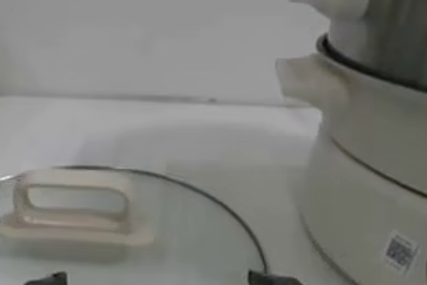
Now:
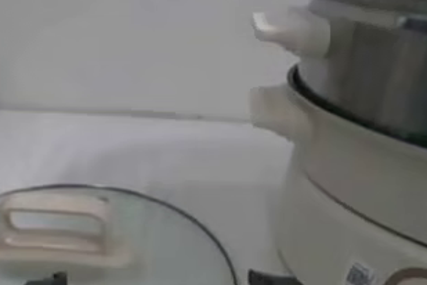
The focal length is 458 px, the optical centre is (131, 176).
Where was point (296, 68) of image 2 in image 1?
[325, 37]
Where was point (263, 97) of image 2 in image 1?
[290, 67]
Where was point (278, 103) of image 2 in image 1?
[307, 71]
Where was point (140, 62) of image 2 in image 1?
[153, 44]
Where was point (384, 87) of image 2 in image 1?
out of view
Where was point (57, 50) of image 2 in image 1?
[68, 32]
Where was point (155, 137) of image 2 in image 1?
[170, 119]
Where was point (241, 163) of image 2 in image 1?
[260, 144]
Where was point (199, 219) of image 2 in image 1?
[221, 199]
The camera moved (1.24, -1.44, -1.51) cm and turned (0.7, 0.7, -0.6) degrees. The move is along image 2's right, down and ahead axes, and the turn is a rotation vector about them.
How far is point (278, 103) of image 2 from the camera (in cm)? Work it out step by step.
Same point in image 1: (307, 71)
Lens distortion: small
Without the rotation = (307, 71) rotated by (-0.7, -0.7, 0.6) degrees = (301, 79)
Parallax in y = 79 - 103 = -24 px
Pixels from centre = 79 - 176 = -97 px
Depth = (focal length × move down - pixels from centre × move ahead) / parallax = (458 × (-1.44) - (-97) × (-1.51)) / (-24) = (-659.52 - 146.47) / (-24) = -805.99 / (-24) = 33.6 cm
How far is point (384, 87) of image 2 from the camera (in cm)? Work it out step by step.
Same point in image 1: out of view, so can't triangulate
Estimated depth ≈ 24.8 cm
